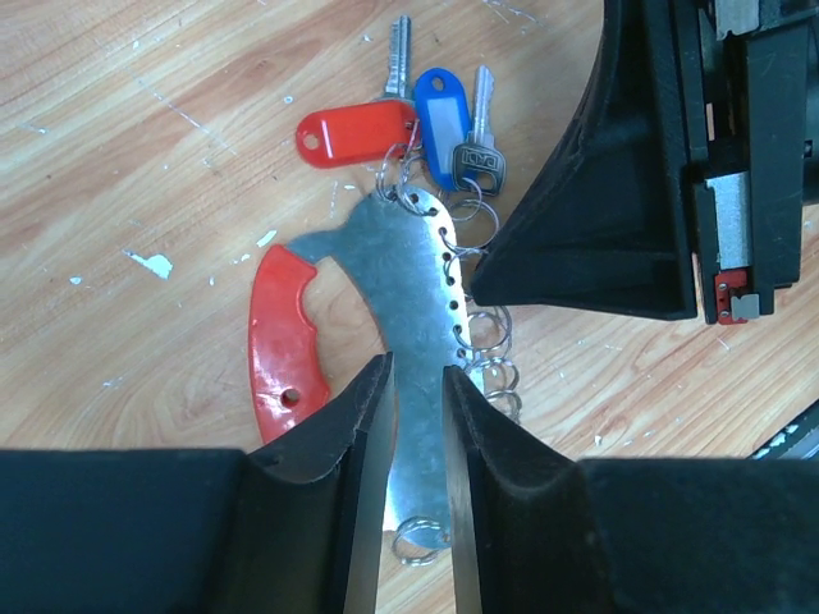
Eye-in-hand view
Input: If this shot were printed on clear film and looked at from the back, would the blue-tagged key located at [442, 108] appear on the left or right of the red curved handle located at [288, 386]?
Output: left
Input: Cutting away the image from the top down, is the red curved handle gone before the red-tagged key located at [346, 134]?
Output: no
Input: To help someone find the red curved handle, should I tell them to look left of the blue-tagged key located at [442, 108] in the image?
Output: yes
